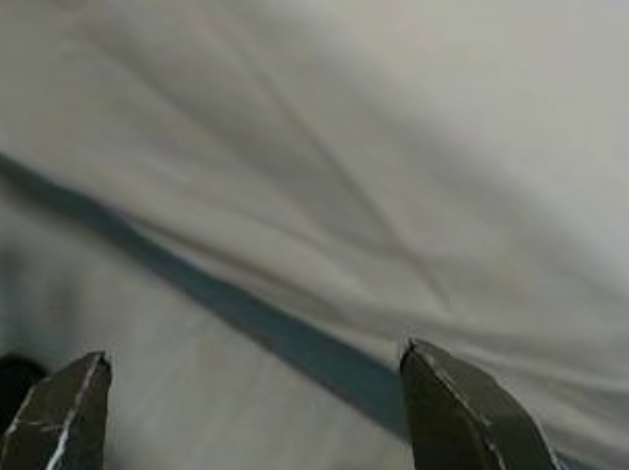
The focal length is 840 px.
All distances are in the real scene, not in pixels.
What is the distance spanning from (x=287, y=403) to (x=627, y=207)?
475 mm

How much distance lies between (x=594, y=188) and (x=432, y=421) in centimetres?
17.0

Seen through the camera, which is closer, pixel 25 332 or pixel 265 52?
pixel 265 52

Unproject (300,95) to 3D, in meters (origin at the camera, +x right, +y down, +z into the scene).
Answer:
(-0.005, -0.039, 0.242)

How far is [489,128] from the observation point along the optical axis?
0.804 ft

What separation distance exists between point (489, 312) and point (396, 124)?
0.079 metres

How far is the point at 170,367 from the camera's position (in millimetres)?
656

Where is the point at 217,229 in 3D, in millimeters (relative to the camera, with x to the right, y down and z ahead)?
(-35, -2, 303)

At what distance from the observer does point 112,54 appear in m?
0.251

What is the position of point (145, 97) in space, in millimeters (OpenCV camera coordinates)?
(-53, -43, 261)

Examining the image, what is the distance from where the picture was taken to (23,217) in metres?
0.613

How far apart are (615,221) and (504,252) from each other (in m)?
0.032

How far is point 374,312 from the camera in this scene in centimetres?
30.7

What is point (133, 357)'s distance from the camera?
643 mm

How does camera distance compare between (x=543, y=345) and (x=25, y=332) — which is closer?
(x=543, y=345)

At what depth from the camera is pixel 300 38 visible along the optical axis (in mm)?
229

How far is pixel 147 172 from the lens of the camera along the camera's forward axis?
0.294 metres

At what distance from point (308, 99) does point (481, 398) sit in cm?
15.6

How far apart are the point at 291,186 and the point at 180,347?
41.7cm

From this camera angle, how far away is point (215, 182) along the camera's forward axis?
0.282 metres
